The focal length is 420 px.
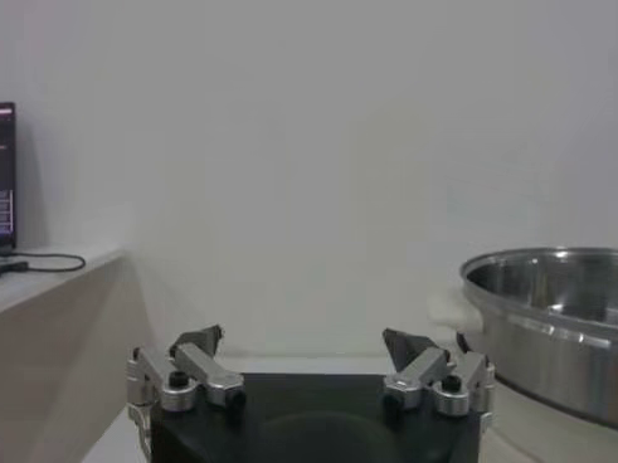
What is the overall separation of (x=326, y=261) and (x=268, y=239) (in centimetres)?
10.7

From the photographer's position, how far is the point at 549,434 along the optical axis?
1.092 ft

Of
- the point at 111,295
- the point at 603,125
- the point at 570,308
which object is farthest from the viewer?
the point at 111,295

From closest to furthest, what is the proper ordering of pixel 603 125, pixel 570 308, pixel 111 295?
1. pixel 570 308
2. pixel 603 125
3. pixel 111 295

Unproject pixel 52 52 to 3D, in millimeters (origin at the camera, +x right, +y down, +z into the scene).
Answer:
(-453, -316, 702)

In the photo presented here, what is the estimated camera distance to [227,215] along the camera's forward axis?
0.718 meters

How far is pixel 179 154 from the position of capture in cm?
71.0

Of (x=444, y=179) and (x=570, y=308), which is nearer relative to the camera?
(x=570, y=308)

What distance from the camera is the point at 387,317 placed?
72.5cm

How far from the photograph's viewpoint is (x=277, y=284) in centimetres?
72.9

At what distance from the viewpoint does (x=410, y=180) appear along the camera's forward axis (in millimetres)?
695

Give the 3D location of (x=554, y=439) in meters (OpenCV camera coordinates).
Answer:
(0.192, 0.163, 0.331)

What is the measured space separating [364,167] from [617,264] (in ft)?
1.193

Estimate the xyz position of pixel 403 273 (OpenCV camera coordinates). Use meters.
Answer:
(0.159, 0.072, 0.714)

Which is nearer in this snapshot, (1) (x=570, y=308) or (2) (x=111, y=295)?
(1) (x=570, y=308)

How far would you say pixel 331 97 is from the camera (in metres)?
0.686

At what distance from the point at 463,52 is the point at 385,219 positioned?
11.48 inches

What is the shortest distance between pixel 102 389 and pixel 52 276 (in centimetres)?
35.5

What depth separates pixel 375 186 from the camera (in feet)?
2.293

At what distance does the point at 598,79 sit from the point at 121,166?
0.792 m

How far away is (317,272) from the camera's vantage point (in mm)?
721

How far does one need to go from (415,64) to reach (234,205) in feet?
1.237
